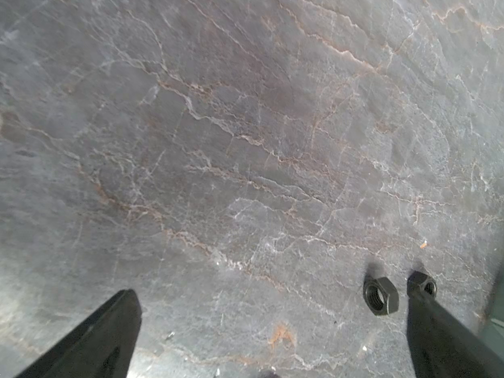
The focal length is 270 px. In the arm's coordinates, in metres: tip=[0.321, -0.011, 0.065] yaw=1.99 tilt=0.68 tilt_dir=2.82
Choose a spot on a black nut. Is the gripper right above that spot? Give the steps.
Black nut: pixel (381, 295)
Going straight down, the gripper lands at: (216, 257)
Gap right in the image: about 0.117 m
Gap up in the image: about -0.041 m
Image right, in the arm's axes = (cos(yaw), sin(yaw)) = (cos(1.99), sin(1.99)) = (-0.407, 0.913)
Image up, in the arm's axes = (-sin(yaw), cos(yaw)) = (-0.913, -0.407)
Move = gap right * image right + gap up * image up = 0.117 * (-0.407, 0.913) + (-0.041) * (-0.913, -0.407) = (-0.010, 0.124) m
New position = tip + move = (0.321, -0.011) + (-0.010, 0.124) = (0.311, 0.113) m
Distance to move = sqrt((-0.010)^2 + 0.124^2) = 0.124 m
Lined up (within 0.02 m)? 0.124 >= 0.02, so no
